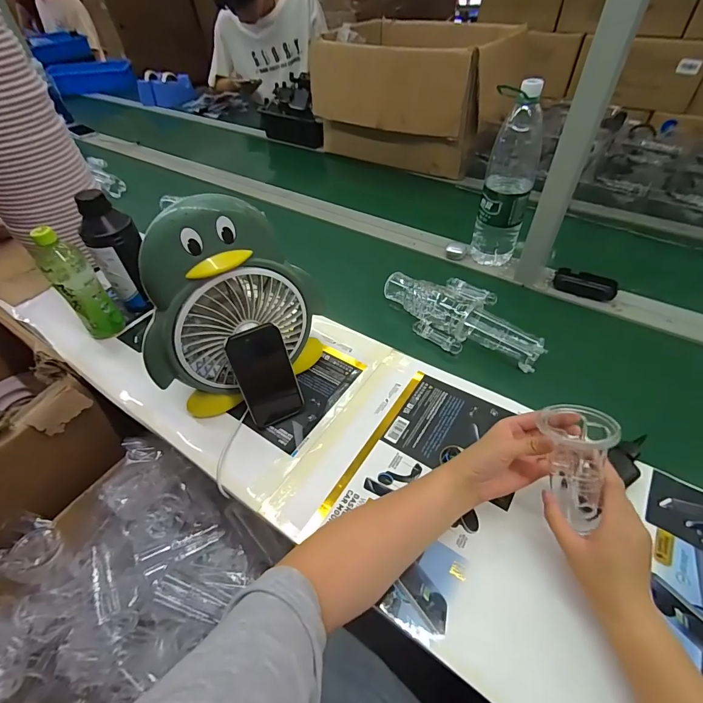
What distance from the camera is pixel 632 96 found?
1.523m

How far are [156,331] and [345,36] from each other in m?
1.158

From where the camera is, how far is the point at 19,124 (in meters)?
0.679

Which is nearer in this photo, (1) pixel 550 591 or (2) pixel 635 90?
(1) pixel 550 591

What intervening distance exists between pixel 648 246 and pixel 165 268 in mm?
1211

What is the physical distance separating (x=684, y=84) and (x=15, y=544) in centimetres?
231.6

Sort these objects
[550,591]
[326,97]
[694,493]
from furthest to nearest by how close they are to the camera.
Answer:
1. [326,97]
2. [694,493]
3. [550,591]

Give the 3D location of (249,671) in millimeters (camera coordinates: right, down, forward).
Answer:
(-67, 211, 249)

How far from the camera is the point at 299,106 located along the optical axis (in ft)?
4.139

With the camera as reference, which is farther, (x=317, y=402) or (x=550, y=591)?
(x=317, y=402)

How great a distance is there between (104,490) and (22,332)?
0.302 meters

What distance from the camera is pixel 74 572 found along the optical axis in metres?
0.593

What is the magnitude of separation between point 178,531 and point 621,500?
2.071 ft

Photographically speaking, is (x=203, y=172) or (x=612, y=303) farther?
(x=203, y=172)

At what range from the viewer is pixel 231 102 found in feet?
5.330

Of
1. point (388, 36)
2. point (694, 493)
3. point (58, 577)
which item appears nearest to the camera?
point (694, 493)

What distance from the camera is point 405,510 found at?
1.335 feet

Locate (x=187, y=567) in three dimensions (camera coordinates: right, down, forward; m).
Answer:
(-0.273, 0.359, 0.626)

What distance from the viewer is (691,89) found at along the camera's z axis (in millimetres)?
1395

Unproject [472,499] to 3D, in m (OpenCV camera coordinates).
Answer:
(0.136, 0.167, 0.425)

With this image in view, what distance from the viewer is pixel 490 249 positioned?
83.5 centimetres

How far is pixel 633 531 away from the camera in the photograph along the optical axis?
0.360 metres

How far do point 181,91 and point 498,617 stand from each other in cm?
222.0
